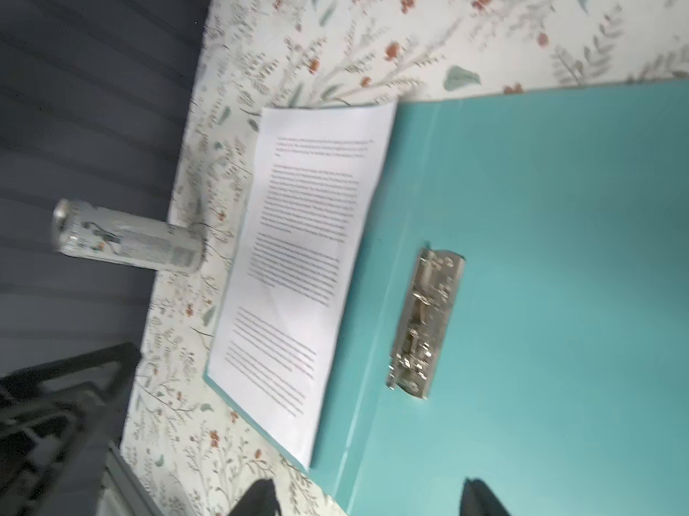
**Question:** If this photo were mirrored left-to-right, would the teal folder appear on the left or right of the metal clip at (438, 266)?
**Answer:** Left.

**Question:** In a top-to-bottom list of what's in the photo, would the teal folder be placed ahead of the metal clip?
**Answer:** No.

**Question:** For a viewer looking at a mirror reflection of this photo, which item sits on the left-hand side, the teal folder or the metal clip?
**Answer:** The teal folder.

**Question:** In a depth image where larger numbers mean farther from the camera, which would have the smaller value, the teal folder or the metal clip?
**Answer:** The teal folder.

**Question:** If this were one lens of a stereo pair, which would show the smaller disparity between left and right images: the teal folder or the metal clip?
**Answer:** The metal clip.

